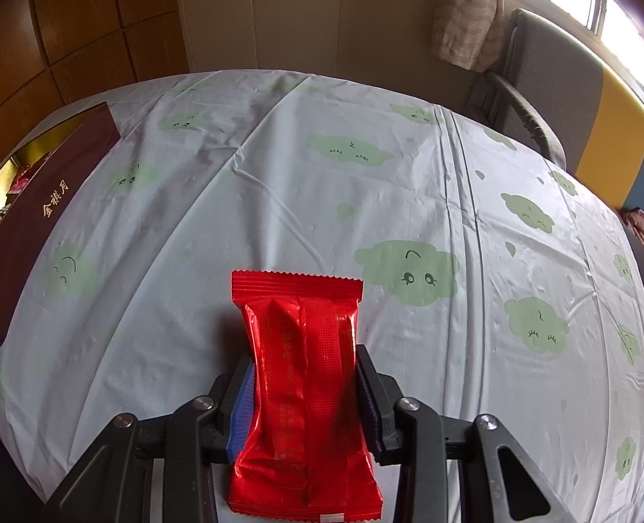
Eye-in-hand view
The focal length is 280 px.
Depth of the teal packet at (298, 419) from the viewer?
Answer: can't see any teal packet
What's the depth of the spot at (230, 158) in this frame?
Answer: about 20 cm
